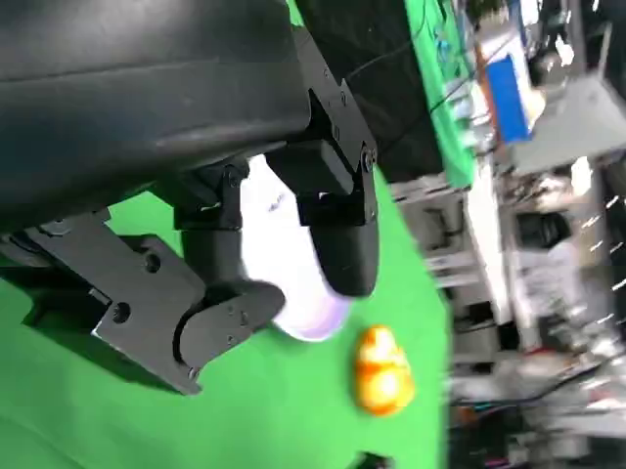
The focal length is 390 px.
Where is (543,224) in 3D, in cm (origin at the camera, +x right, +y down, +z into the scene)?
(186.1, -9.8, 316.2)

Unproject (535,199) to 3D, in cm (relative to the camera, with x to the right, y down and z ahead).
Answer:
(281.6, -47.2, 496.0)

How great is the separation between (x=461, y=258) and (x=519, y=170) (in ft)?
1.26

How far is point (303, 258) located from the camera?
40.7 centimetres

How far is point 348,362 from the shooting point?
446 mm

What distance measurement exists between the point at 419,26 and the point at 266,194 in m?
0.75

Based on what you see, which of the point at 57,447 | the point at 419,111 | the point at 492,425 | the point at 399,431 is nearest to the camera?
the point at 57,447

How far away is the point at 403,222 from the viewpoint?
2.435ft

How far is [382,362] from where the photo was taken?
0.44 metres

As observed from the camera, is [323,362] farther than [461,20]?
No

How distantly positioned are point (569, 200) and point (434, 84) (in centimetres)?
507.3

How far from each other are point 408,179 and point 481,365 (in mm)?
2075

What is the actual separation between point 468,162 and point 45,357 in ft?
3.58

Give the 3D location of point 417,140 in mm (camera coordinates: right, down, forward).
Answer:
(273, -266, 1064)

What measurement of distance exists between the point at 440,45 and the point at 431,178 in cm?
36.1

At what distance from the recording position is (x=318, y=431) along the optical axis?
0.37m

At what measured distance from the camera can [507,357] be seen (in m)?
2.34

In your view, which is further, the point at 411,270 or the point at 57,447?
the point at 411,270

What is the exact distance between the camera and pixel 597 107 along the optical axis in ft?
4.56

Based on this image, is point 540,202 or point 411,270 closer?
point 411,270

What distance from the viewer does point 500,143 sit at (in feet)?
3.71

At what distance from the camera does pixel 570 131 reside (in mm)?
1376

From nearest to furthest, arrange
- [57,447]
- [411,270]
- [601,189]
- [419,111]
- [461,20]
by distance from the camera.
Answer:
[57,447], [411,270], [419,111], [461,20], [601,189]
